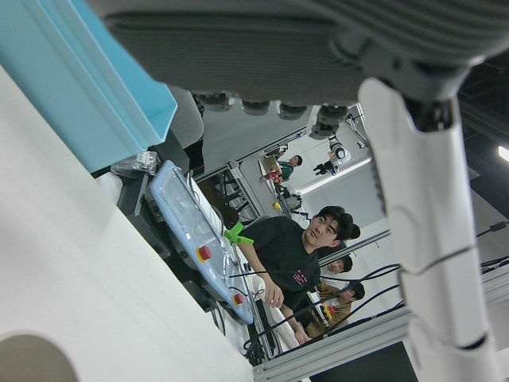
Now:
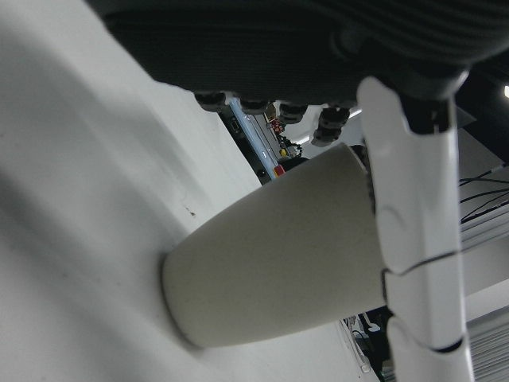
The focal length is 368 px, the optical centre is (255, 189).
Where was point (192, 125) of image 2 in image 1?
[42, 239]
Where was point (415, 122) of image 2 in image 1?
on the gripper
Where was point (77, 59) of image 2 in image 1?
out of view
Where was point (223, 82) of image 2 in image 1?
on the gripper
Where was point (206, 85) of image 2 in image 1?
on the gripper
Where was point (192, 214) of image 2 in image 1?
out of view
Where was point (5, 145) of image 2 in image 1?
out of view
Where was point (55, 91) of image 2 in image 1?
out of view
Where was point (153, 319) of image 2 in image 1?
out of view
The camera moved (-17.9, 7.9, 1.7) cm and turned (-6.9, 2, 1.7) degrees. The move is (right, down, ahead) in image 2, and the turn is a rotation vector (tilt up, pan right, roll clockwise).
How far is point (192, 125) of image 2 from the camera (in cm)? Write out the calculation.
Match in image 1: (42, 239)
Lens distortion: small
Corrected for the turn = (42, 239) rotated by (6.9, -2, -1.7) degrees = (28, 201)
Disparity in x = 28 − 192 = -164 px
Pixels from centre = 28 − 255 = -227 px
Depth = (focal length × move right − pixels from centre × move ahead) / disparity = (368 × (-17.9) − (-227) × 1.7) / (-164) = (-6587.2 − (-385.9)) / (-164) = -6201.3 / (-164) = 37.8 cm
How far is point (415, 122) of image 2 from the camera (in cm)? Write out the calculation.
Match in image 1: it moves with the camera, so can't triangulate
Estimated depth ≈ 7.4 cm
